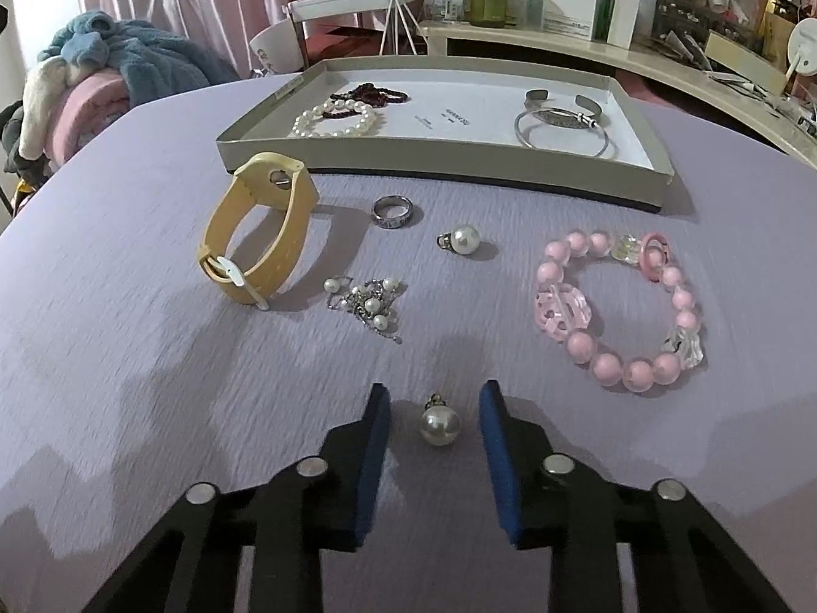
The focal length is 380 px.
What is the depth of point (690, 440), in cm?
11.2
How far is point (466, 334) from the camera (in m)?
0.146
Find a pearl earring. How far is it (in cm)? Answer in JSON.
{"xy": [440, 426], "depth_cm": 11.5}
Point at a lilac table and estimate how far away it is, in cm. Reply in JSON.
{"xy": [130, 392], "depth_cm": 12.7}
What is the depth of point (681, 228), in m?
0.188
